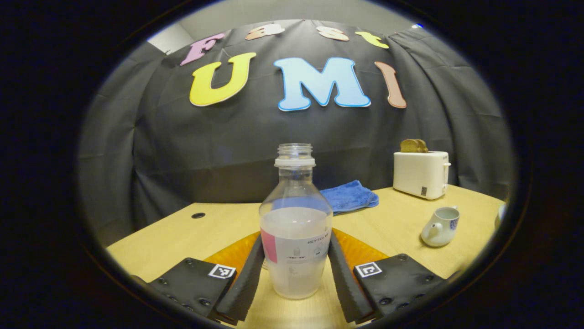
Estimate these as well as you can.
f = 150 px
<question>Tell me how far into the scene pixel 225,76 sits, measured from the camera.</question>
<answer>~537 mm.</answer>
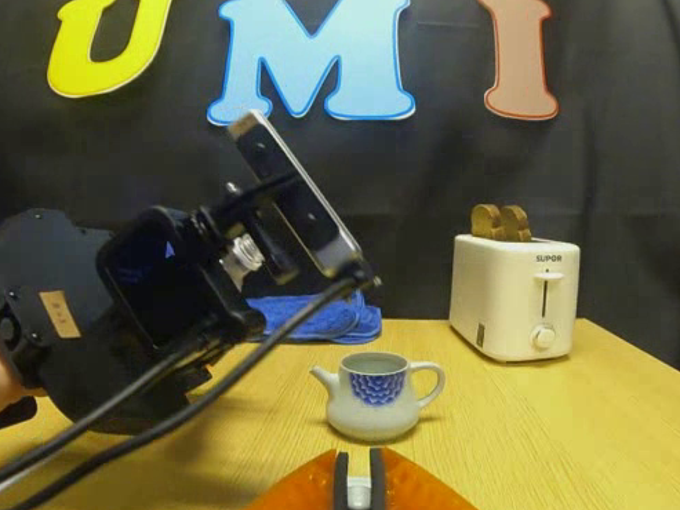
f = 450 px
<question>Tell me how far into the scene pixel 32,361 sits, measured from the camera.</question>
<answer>~160 mm.</answer>
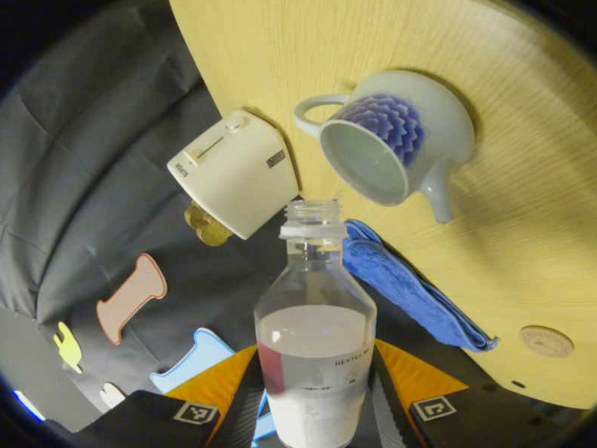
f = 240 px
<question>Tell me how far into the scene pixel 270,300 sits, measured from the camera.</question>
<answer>~108 mm.</answer>
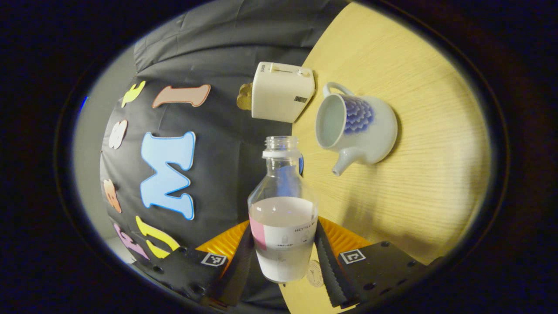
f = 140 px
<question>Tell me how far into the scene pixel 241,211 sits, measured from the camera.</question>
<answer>~511 mm.</answer>
